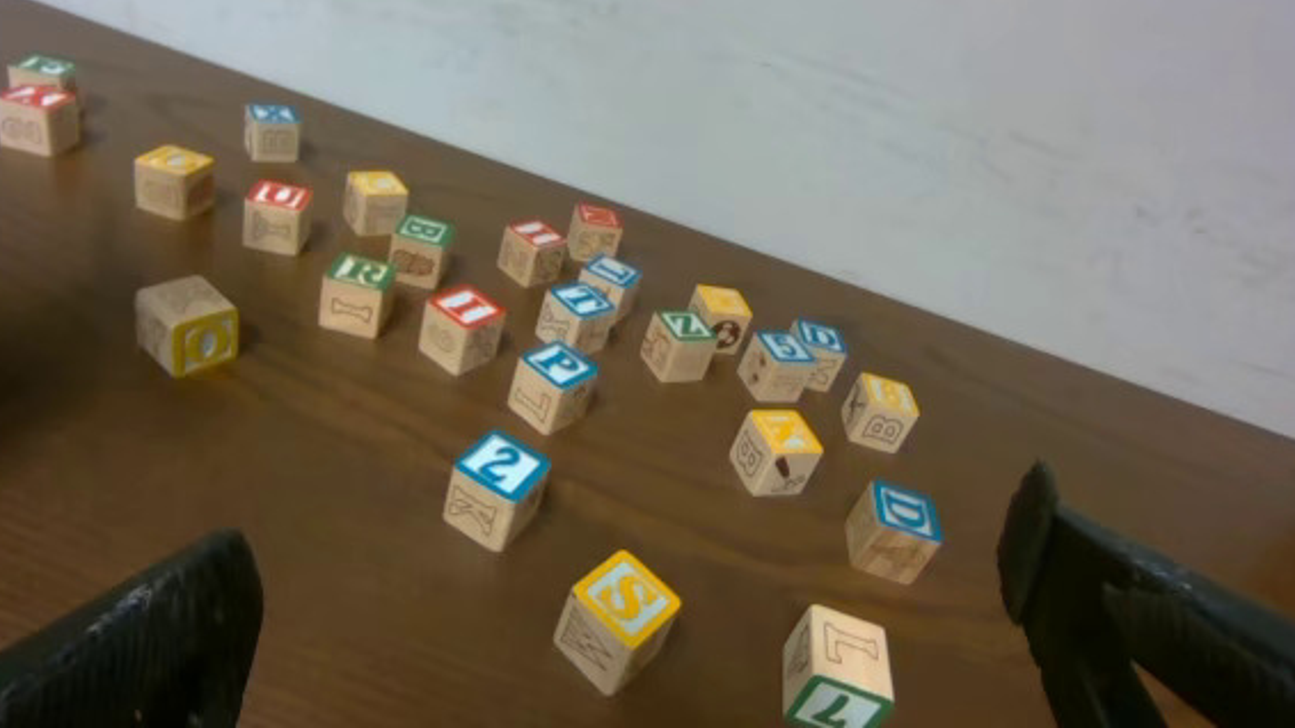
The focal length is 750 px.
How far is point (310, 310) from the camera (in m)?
0.389
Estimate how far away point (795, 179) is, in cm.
57.9
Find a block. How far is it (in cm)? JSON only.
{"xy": [621, 605], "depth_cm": 25.3}
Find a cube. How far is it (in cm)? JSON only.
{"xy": [499, 472], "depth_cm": 28.9}
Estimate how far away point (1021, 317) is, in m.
0.591
